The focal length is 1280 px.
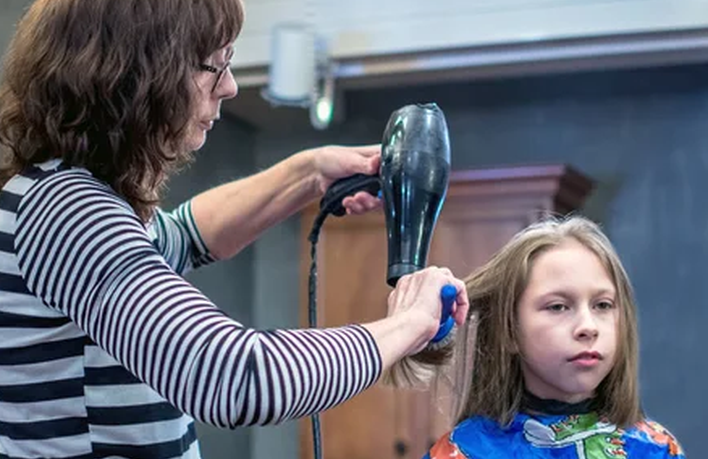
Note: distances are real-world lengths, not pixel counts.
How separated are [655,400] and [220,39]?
4148mm

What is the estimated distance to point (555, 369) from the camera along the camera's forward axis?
5.96ft

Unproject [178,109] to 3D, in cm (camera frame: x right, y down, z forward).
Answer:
(-17, -11, 122)

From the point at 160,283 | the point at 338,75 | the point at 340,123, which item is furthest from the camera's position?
the point at 340,123

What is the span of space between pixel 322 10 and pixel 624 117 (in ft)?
4.60

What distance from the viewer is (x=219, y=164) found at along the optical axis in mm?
5307

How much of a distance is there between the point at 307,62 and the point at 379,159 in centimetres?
287

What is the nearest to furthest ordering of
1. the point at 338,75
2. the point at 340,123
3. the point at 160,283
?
the point at 160,283, the point at 338,75, the point at 340,123

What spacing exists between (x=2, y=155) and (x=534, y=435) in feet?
2.92

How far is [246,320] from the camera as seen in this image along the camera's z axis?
5.66m

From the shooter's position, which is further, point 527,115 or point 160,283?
point 527,115

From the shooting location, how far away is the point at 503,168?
468 cm

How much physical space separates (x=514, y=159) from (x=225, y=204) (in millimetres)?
3736

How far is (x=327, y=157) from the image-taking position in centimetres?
165

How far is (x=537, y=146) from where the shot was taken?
5311 mm

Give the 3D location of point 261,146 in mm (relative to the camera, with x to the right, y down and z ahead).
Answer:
(-412, -369, 5667)

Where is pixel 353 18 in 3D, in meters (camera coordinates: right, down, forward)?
(0.00, -0.76, 4.57)

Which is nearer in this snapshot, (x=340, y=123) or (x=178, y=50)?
(x=178, y=50)

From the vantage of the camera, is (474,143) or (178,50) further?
(474,143)

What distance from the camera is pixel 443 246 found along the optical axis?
4.77 metres

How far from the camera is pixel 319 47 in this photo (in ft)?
14.9

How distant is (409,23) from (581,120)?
3.66ft

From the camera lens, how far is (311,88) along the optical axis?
444 cm
